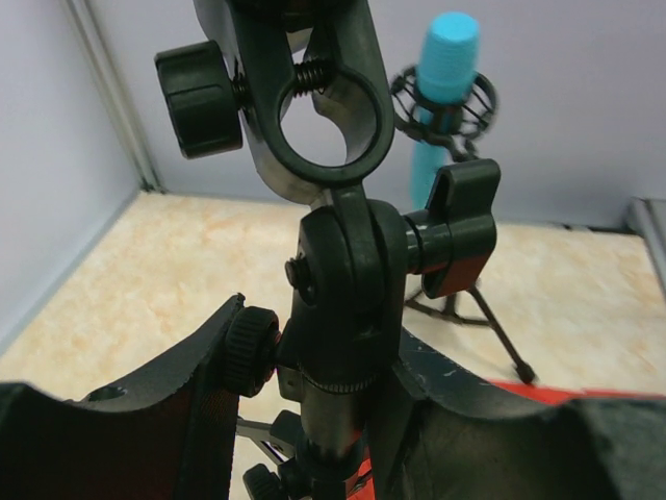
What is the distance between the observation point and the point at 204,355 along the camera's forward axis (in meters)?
0.09

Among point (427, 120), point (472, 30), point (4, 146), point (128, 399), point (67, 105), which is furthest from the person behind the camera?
point (67, 105)

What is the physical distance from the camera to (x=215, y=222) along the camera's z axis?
2.119ft

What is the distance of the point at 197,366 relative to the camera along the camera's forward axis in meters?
0.09

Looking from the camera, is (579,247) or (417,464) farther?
(579,247)

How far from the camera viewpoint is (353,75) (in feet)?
0.28

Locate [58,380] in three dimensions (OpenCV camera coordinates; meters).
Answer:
(-0.297, 0.142, 0.464)

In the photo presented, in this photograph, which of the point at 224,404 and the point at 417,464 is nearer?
the point at 417,464

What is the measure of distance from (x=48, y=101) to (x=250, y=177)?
0.985 ft

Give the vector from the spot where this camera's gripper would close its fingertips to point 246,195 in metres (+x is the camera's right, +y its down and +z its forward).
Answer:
(-0.137, -0.111, 0.600)

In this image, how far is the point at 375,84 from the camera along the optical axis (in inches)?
3.42

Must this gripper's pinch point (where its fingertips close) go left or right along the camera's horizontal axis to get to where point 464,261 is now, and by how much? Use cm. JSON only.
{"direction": "right", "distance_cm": 3.9}

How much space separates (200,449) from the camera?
0.253 feet

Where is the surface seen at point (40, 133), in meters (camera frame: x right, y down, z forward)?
(-0.378, -0.150, 0.552)

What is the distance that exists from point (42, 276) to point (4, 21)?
0.31m

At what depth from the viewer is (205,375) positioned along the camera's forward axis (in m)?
0.09

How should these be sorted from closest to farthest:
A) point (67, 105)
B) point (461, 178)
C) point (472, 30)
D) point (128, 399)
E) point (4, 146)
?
point (128, 399), point (461, 178), point (472, 30), point (4, 146), point (67, 105)

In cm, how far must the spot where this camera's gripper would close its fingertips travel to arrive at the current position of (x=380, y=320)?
5.9

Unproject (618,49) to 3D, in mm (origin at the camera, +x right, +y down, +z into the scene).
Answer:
(303, -213, 494)

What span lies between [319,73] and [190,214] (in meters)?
0.62

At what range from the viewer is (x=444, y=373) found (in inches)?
3.40

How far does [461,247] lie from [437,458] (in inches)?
1.98

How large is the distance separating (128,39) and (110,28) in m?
0.03

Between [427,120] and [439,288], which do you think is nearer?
[439,288]

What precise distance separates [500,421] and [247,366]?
7.3cm

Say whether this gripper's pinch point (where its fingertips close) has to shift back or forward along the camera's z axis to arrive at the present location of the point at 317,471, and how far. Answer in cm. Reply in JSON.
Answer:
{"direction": "back", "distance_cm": 2.1}

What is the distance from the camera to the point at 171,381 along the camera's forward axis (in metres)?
0.08
